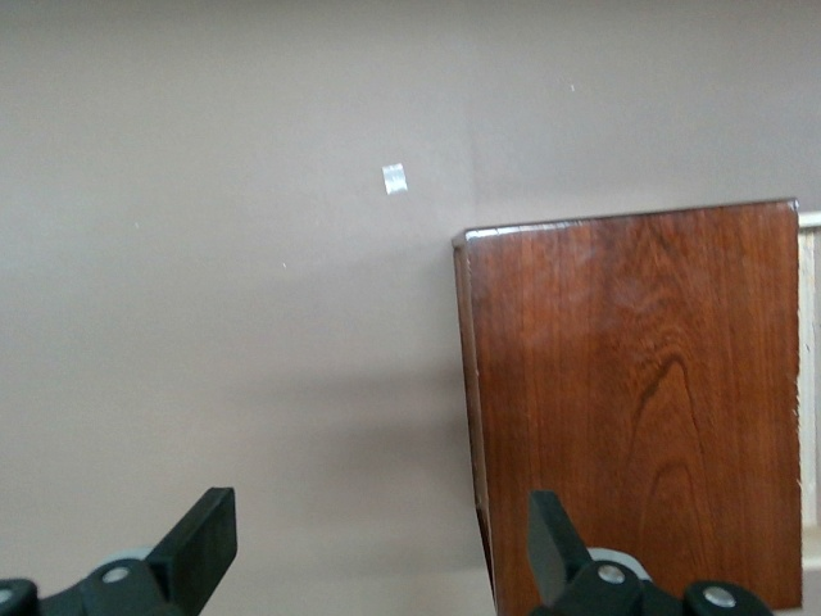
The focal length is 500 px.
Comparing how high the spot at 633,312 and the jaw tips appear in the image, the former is higher.
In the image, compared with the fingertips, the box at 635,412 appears higher.
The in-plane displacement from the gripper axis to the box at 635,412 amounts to 18.6 centimeters right and 3.7 centimeters down.
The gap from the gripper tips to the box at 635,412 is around 29.6 centimeters.
